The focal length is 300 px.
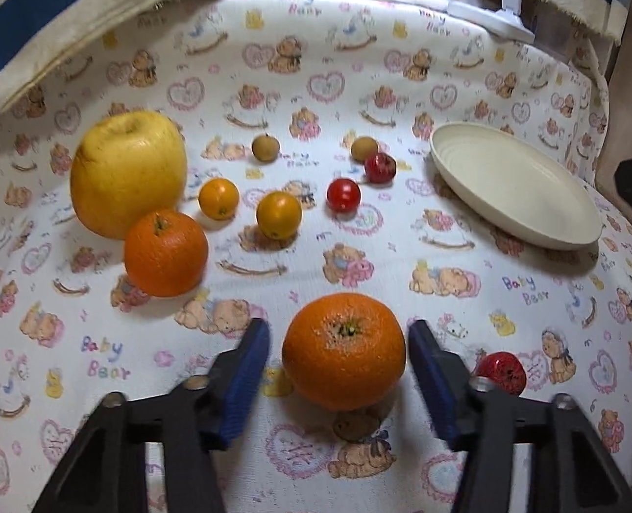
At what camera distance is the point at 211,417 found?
0.068 m

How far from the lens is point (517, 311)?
0.160 metres

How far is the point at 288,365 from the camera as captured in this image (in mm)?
108

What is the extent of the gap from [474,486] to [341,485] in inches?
3.18

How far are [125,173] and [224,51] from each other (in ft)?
0.484

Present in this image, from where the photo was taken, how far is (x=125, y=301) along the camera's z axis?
15.3 cm

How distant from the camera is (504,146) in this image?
0.289 m

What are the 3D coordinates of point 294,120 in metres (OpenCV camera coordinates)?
(-0.022, -0.132, 0.272)

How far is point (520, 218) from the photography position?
0.215m

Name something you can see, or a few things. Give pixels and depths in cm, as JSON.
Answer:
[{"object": "small red fruit", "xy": [500, 373], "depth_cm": 11.3}, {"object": "yellow apple", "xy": [128, 173], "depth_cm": 14.4}, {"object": "big orange", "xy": [344, 350], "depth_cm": 9.9}, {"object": "cream plate", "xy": [516, 184], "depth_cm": 25.0}]

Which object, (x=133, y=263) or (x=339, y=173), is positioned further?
(x=339, y=173)

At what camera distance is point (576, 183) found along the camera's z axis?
0.238 m

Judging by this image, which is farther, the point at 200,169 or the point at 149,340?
the point at 200,169

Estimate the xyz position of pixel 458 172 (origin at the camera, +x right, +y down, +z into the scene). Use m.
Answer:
(0.135, -0.080, 0.255)

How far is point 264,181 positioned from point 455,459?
0.228m

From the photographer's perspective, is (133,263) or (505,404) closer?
(505,404)

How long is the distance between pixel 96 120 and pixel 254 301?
247mm

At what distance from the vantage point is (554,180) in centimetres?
25.8
